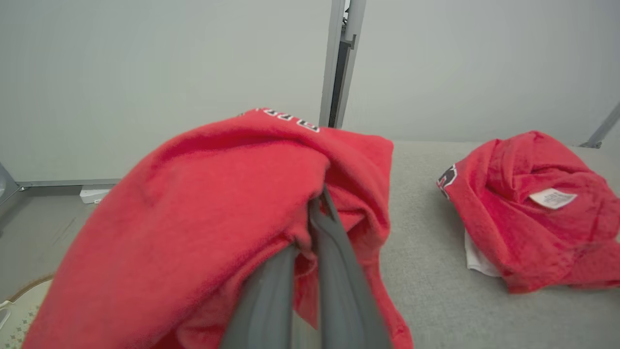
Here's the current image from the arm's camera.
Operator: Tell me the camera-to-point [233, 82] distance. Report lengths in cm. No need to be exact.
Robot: 59
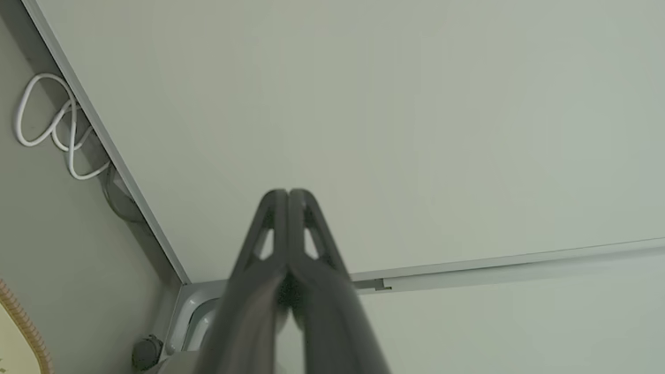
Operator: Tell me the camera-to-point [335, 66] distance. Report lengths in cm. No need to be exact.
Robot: 63
